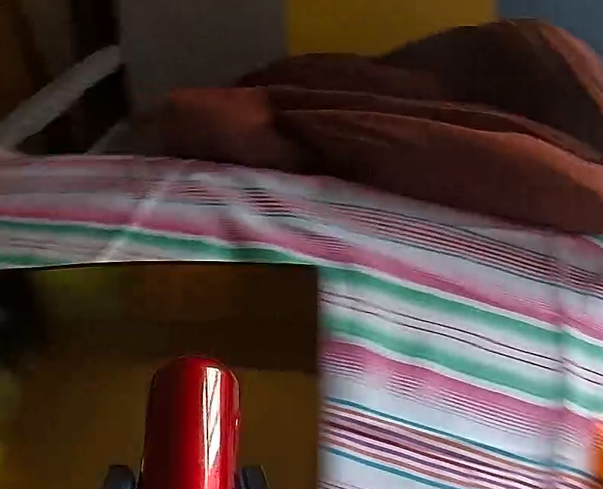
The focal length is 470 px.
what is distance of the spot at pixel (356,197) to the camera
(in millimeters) 400 mm.
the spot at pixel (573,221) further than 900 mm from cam No
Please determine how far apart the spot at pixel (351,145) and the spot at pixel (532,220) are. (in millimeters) It's about 168 mm.
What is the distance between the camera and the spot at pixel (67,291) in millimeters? Its depth is about 281 mm.
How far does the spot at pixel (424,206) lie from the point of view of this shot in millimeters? Around 393 mm.
